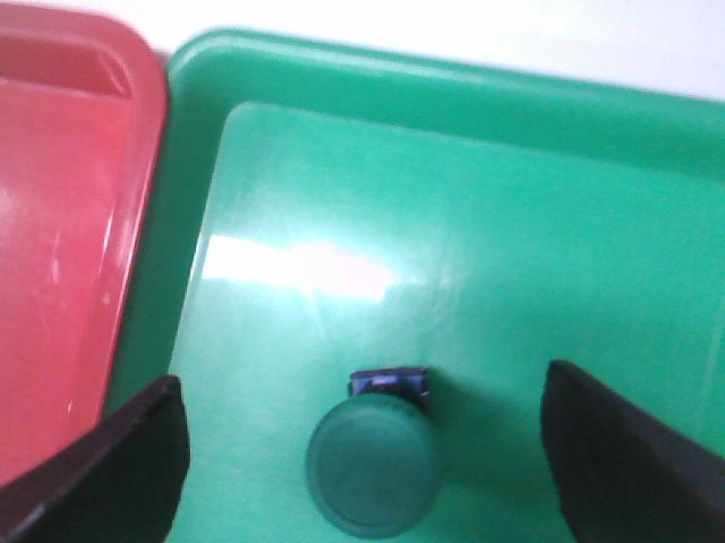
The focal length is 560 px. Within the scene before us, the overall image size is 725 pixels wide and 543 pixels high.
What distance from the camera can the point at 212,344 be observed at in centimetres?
23.8

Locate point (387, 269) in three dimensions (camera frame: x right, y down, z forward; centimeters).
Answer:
(1.2, 0.5, 23.3)

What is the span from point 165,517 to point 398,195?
15.9cm

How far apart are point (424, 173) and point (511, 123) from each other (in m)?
0.039

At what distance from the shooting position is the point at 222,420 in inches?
9.24

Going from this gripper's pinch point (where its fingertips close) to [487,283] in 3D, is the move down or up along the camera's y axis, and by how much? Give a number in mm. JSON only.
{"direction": "up", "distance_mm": 22}

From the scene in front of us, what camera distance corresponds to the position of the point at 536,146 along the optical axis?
22.5 cm

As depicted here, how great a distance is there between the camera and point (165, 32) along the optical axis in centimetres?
25.0

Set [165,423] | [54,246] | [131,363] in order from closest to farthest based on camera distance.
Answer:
[165,423] < [131,363] < [54,246]

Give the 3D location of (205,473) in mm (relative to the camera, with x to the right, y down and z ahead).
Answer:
(-64, 89, 233)

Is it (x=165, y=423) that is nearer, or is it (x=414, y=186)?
(x=165, y=423)

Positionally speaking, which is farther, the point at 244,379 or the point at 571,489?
the point at 244,379

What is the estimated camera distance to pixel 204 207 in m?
0.243

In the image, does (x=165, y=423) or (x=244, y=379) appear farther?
(x=244, y=379)

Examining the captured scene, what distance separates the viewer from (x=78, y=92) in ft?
0.830

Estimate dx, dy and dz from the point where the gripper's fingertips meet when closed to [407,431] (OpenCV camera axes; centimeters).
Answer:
(1.0, 1.4, 3.3)

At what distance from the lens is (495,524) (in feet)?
0.720

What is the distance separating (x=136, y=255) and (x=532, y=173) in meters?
0.159

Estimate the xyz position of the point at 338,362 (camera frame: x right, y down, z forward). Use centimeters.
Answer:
(-0.9, 4.3, 23.2)

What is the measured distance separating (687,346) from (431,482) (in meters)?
0.131

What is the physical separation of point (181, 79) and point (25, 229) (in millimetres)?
103

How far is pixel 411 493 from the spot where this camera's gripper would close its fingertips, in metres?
0.043

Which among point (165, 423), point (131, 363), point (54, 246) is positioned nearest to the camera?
point (165, 423)

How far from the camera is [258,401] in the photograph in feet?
0.767

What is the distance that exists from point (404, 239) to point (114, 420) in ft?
0.514

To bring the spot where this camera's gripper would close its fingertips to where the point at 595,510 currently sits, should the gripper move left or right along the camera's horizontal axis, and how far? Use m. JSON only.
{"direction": "right", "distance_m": 0.037}

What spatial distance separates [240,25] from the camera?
24.6 centimetres
